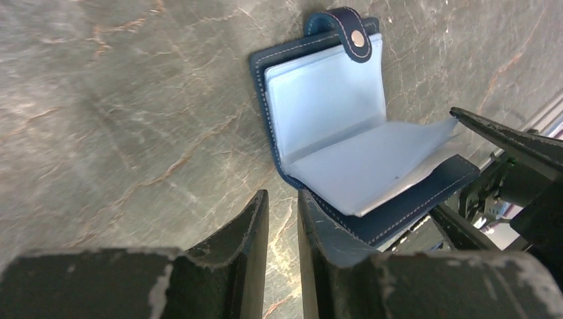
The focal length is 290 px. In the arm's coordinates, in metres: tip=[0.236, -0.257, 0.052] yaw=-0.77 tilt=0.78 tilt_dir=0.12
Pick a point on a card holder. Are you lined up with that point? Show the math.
Card holder: at (352, 156)
Going straight down, the gripper lands at: (246, 172)
Error right in the image ~ 0.055 m
Error up in the image ~ 0.010 m
Image right, in the arm's axes = (cos(yaw), sin(yaw)) = (cos(-0.77), sin(-0.77)) = (0.718, -0.696)
Image up, in the arm's axes = (-sin(yaw), cos(yaw)) = (0.696, 0.718)
Move = error right * image right + error up * image up = 0.055 * (0.718, -0.696) + 0.010 * (0.696, 0.718) = (0.046, -0.031) m
Goal = tip + move = (0.236, -0.257) + (0.046, -0.031) = (0.282, -0.288) m
Distance to move = sqrt(0.046**2 + (-0.031)**2) = 0.055 m
Lined up (within 0.02 m)? 0.055 >= 0.02, so no
